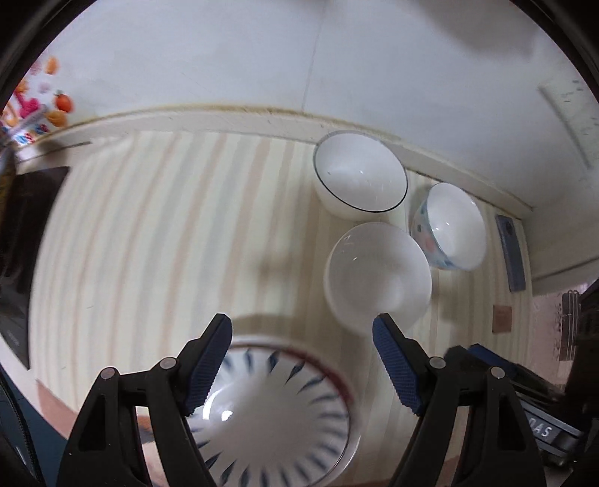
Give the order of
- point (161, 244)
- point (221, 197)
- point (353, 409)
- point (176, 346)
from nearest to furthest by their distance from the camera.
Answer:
point (353, 409) < point (176, 346) < point (161, 244) < point (221, 197)

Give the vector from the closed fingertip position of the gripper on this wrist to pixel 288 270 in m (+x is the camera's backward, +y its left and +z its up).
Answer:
(-0.124, 0.012, 0.013)

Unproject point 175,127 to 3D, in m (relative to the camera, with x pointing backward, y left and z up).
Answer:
(-0.283, 0.195, 0.195)

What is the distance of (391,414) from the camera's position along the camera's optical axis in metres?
0.216

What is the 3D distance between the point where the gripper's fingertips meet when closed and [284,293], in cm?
11.7

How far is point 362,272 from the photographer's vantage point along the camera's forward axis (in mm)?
265

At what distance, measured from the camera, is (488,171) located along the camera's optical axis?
0.946 feet

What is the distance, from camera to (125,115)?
24.8cm

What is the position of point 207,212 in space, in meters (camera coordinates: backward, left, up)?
(-0.259, 0.112, 0.047)

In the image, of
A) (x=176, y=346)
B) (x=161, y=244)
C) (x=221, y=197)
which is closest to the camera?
(x=176, y=346)

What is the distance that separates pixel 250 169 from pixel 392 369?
0.911 ft

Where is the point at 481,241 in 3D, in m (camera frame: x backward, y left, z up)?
(-0.244, -0.254, 0.013)

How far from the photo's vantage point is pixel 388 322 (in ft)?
0.323

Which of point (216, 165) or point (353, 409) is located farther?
point (216, 165)

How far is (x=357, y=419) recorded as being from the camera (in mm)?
178

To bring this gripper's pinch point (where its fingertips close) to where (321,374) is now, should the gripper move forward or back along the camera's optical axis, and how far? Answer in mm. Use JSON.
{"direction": "forward", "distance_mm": 68}

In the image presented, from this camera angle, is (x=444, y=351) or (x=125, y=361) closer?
(x=125, y=361)

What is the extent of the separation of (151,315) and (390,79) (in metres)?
0.394

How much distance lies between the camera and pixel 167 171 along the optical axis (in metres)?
0.267

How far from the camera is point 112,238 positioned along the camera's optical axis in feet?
0.753

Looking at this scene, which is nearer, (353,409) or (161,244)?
(353,409)

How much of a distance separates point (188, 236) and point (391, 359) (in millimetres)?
244

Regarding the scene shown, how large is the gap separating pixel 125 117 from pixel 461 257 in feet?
1.902

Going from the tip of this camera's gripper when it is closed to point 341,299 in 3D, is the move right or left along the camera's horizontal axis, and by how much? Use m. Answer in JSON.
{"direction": "right", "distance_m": 0.048}

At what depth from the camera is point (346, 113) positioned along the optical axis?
0.882 feet

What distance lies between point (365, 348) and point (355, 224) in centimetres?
15.2

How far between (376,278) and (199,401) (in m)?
0.239
